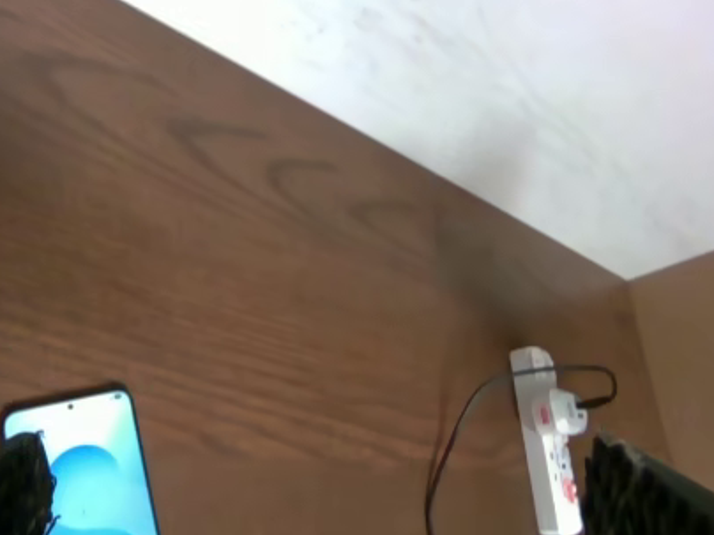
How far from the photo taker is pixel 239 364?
42.4 centimetres

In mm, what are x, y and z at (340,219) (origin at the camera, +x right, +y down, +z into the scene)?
(-17, -47, 564)

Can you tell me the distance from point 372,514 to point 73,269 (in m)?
0.299

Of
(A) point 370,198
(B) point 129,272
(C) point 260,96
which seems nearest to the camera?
(B) point 129,272

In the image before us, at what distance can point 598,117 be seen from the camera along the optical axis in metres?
0.648

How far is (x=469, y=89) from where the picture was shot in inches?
23.26

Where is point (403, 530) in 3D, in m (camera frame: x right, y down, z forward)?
(0.039, 0.222, 0.484)

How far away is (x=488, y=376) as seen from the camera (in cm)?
65.5

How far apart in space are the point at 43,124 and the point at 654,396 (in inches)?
38.55

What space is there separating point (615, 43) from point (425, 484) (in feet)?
1.465

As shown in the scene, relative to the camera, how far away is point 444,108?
61.7cm

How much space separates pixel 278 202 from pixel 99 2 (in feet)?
0.700

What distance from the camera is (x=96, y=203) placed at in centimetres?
38.5

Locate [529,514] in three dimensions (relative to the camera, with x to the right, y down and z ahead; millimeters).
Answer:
(183, 264, 619)

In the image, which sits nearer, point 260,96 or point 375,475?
point 375,475

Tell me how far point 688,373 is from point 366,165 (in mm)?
674

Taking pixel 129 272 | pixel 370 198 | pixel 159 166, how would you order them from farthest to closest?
1. pixel 370 198
2. pixel 159 166
3. pixel 129 272

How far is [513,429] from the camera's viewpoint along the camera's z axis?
0.653 meters

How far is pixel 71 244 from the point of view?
36.3 centimetres

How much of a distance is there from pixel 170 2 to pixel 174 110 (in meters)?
0.093

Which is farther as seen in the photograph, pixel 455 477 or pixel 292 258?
pixel 455 477

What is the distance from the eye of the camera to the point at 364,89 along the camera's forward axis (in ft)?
1.901
